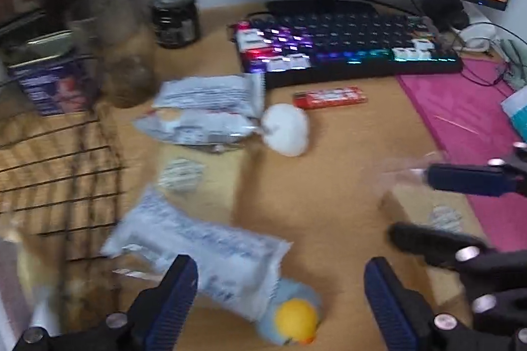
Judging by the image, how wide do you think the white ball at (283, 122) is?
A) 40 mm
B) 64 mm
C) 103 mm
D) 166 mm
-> A
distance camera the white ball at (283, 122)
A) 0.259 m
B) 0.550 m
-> A
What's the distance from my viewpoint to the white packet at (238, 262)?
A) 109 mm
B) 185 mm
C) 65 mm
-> B
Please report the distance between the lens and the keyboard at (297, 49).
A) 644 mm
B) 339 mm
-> B
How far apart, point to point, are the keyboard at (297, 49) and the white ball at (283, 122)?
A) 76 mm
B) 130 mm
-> B
